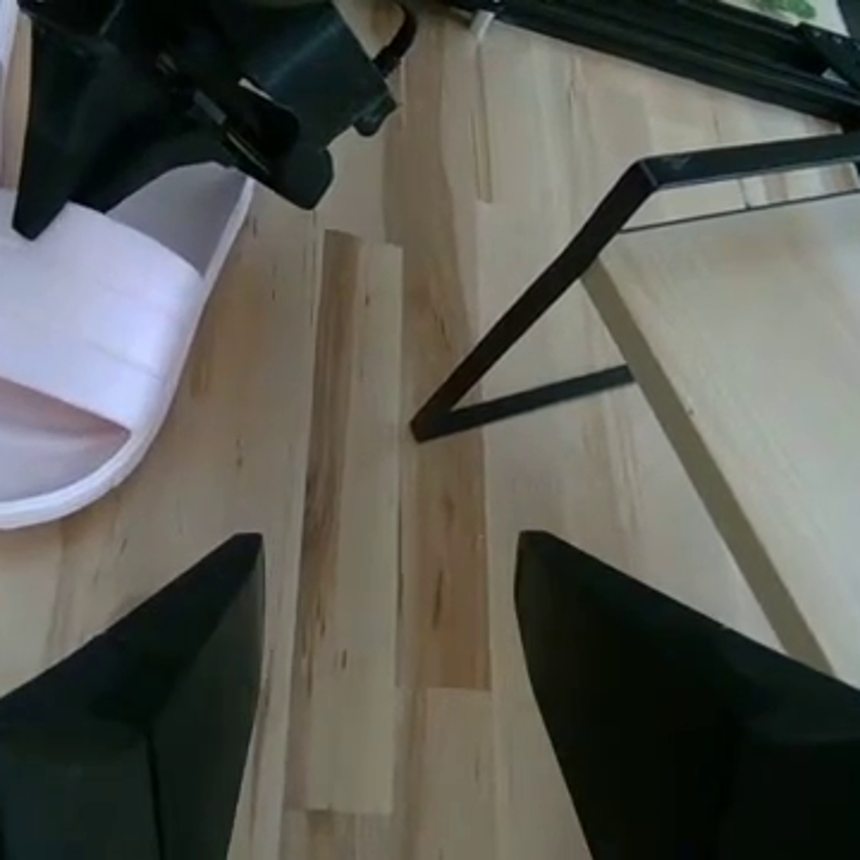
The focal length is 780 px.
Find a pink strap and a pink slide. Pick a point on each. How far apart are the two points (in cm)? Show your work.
Pink strap: at (65, 311), depth ≈ 29.1 cm
Pink slide: at (17, 409), depth ≈ 30.7 cm
Offset in the image plane ≈ 4.4 cm
Depth offset = 30.7 - 29.1 = 1.6 cm
Total distance = √(offset in the image plane² + depth offset²) = √(4.4² + 1.6²) = 4.7 cm
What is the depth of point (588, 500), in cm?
38.7
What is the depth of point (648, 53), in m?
0.560
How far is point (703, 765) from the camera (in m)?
0.063
